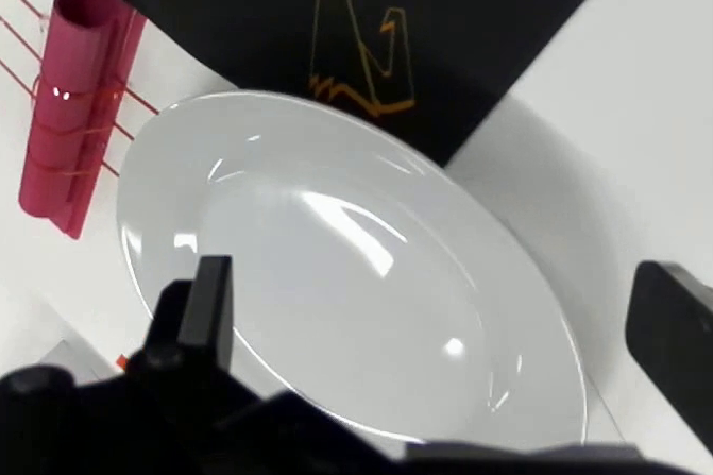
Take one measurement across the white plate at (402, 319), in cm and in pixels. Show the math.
Actual span ≈ 22.4 cm
Edges: (121, 174), (583, 378)
Span in pixels = √((583 - 121)² + (378 - 174)²) = 505 px
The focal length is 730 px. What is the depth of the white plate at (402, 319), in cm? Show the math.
Distance = focal length × actual span / span in pixels = 730 × 22.4 / 505 = 32.4 cm
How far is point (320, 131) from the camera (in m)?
0.281
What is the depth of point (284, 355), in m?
0.395
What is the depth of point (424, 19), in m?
0.248
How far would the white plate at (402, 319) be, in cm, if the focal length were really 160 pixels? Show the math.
Distance = focal length × actual span / span in pixels = 160 × 22.4 / 505 = 7.1 cm
